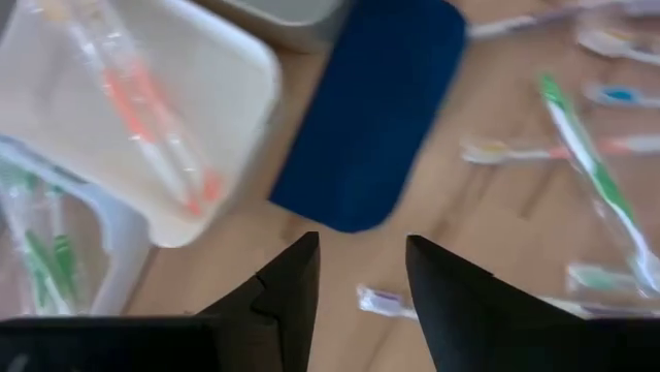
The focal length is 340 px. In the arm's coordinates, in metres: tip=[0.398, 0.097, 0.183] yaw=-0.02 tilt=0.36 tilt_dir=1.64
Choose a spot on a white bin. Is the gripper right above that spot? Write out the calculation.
White bin: at (77, 119)
Going straight down, the gripper lands at: (352, 215)
Error right in the picture ≈ -0.218 m
Error up in the picture ≈ 0.077 m
Picture right, in the arm's axes = (cos(yaw), sin(yaw)) = (cos(-0.02), sin(-0.02)) = (1.000, -0.020)
Picture up, in the arm's axes = (-sin(yaw), cos(yaw)) = (0.020, 1.000)
Move = error right * picture right + error up * picture up = -0.218 * (1.000, -0.020) + 0.077 * (0.020, 1.000) = (-0.216, 0.081) m
Goal = tip + move = (0.398, 0.097) + (-0.216, 0.081) = (0.182, 0.178) m
Length of the move = sqrt((-0.216)^2 + 0.081^2) = 0.231 m
Lined up (within 0.02 m)? 0.231 >= 0.02, so no
